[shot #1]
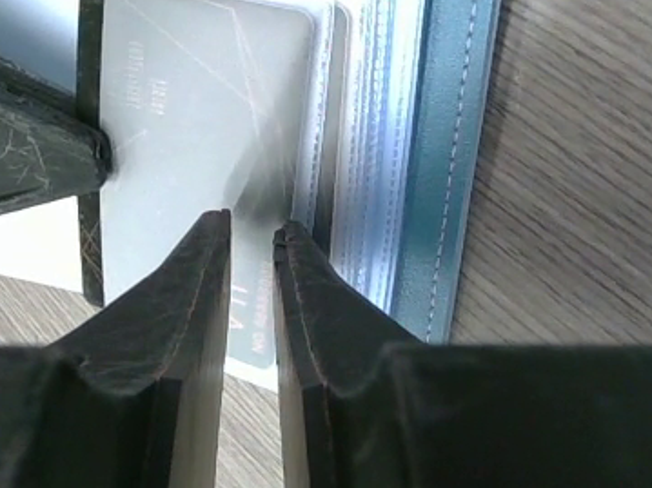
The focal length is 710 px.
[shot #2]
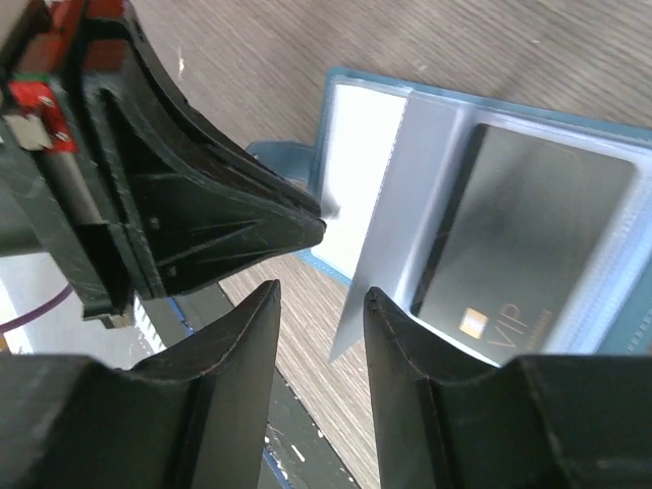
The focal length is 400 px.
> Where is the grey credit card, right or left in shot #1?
Left.
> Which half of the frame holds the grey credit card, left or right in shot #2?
Right.
